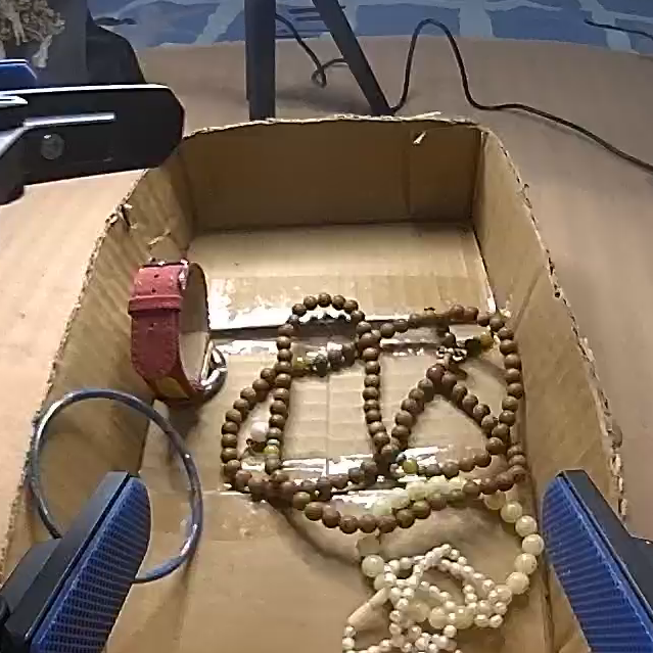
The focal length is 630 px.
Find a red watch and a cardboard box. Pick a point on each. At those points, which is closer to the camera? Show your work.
Red watch: at (174, 354), depth: about 22.7 cm
Cardboard box: at (401, 216), depth: about 33.8 cm
Depths: 22.7 < 33.8
Answer: red watch
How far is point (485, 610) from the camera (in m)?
0.184
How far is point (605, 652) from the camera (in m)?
0.082
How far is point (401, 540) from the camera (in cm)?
21.1
